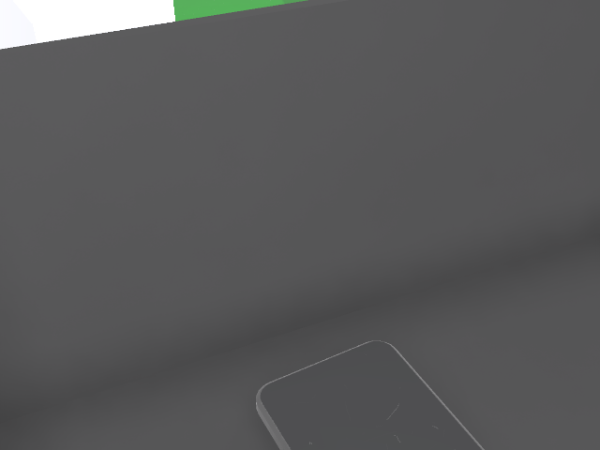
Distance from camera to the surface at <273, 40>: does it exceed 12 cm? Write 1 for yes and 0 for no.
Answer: 1
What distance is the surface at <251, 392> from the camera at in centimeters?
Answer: 33.6
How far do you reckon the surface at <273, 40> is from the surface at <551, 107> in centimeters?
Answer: 15.7
